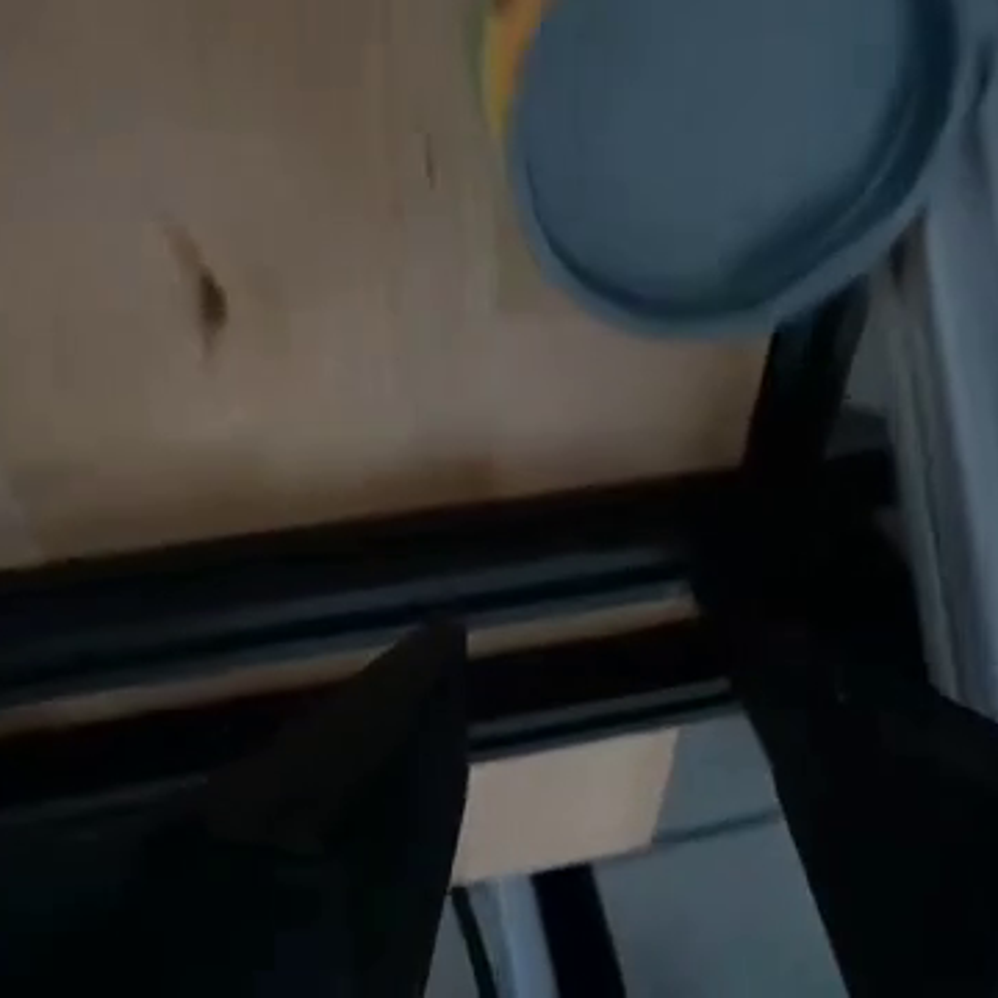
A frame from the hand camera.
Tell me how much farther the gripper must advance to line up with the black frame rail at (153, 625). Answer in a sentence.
Depth-wise, along the approach, the black frame rail at (153, 625) lies in front of the fingers by 8.0cm.
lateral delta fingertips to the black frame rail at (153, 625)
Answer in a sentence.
To line the gripper up with the black frame rail at (153, 625), it needs to move 9.7cm left.
